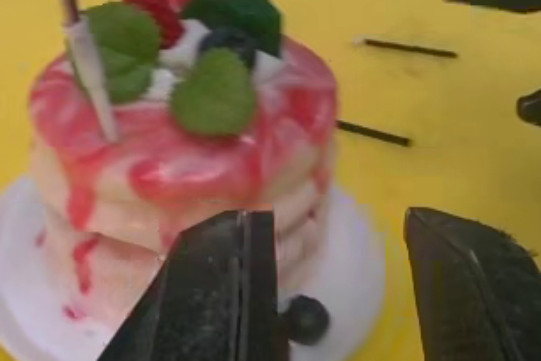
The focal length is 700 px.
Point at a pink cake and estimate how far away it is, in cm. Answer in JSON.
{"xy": [124, 197], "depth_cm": 15.9}
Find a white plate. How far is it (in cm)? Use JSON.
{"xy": [57, 347], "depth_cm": 17.3}
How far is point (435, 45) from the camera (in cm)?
36.9
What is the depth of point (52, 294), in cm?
18.4
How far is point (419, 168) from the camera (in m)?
0.273
